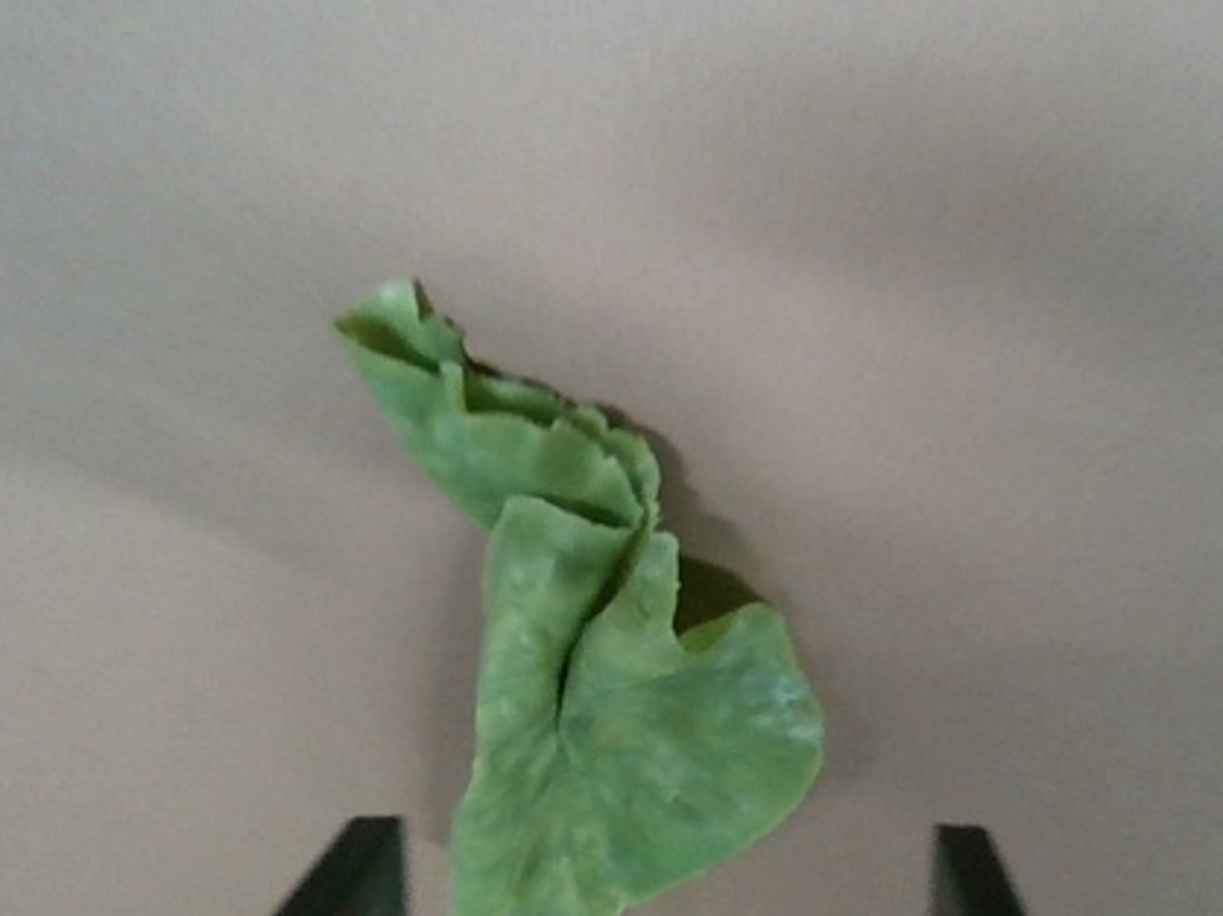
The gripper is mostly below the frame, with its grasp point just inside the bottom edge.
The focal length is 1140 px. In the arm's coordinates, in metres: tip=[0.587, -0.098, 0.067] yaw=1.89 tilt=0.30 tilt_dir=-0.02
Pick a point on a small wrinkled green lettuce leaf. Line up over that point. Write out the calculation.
Small wrinkled green lettuce leaf: at (645, 744)
Going straight down, the gripper lands at: (717, 681)
Error right in the picture ≈ -0.015 m
Error up in the picture ≈ -0.017 m
Picture right, in the arm's axes = (cos(yaw), sin(yaw)) = (cos(1.89), sin(1.89)) = (-0.314, 0.949)
Picture up, in the arm's axes = (-sin(yaw), cos(yaw)) = (-0.949, -0.314)
Move = error right * picture right + error up * picture up = -0.015 * (-0.314, 0.949) + (-0.017) * (-0.949, -0.314) = (0.021, -0.009) m
Goal = tip + move = (0.587, -0.098) + (0.021, -0.009) = (0.608, -0.107) m
Distance to move = sqrt(0.021^2 + (-0.009)^2) = 0.023 m
Lined up already (within 0.02 m)? 0.023 >= 0.02, so no
